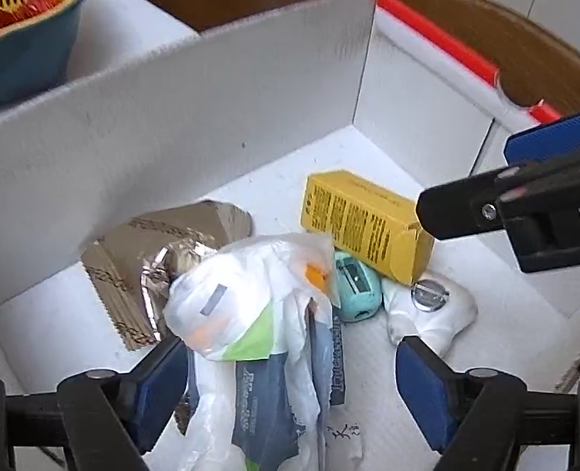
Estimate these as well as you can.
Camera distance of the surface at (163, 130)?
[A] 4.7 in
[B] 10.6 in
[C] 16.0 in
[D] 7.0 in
B
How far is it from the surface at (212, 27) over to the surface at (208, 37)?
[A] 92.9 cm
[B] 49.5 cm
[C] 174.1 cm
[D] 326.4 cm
C
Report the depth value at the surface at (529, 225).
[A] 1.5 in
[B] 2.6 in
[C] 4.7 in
C
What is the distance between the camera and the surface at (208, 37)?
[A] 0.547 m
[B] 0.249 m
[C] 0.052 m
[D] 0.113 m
B
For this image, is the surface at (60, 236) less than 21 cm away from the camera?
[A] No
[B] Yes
A
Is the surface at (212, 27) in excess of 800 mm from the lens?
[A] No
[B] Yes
B
